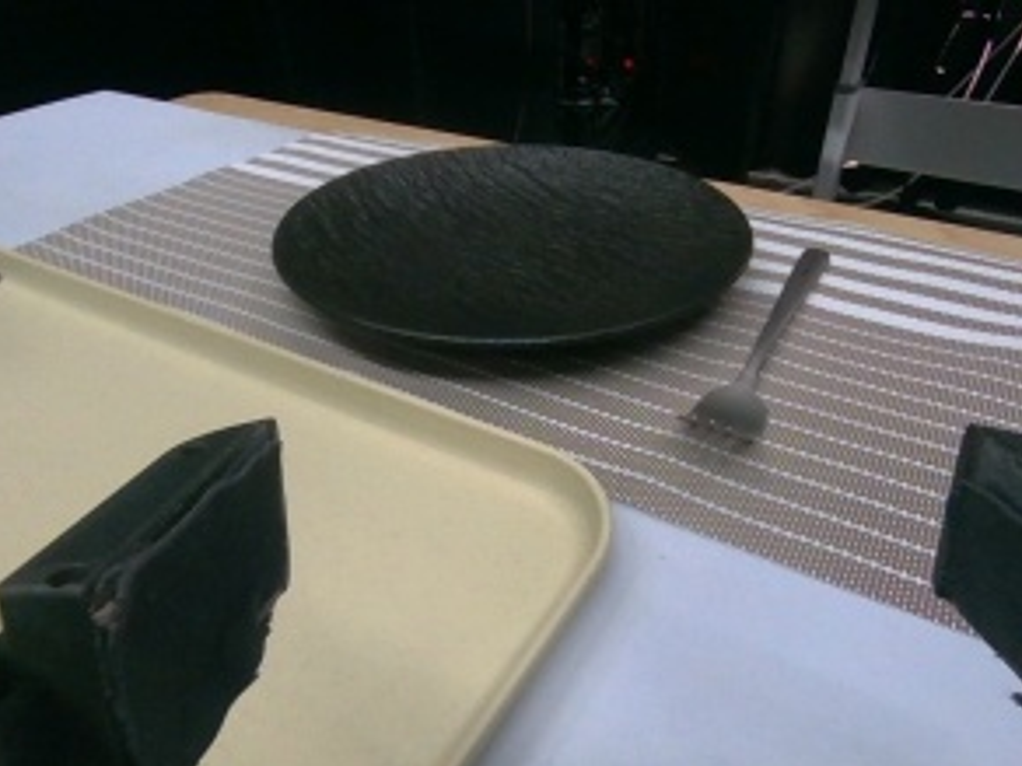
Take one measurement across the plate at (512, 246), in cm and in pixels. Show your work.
Physical size ≈ 20.0 cm
Opposite edges: (274, 248), (750, 248)
Apparent size = 750 - 274 = 476 px
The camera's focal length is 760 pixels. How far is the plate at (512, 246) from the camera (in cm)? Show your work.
Distance = focal length × physical size / apparent size = 760 × 20.0 / 476 = 31.9 cm
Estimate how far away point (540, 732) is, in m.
0.170
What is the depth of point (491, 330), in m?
0.285
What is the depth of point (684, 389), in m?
0.274
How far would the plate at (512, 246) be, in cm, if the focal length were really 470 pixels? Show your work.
Distance = focal length × physical size / apparent size = 470 × 20.0 / 476 = 19.7 cm
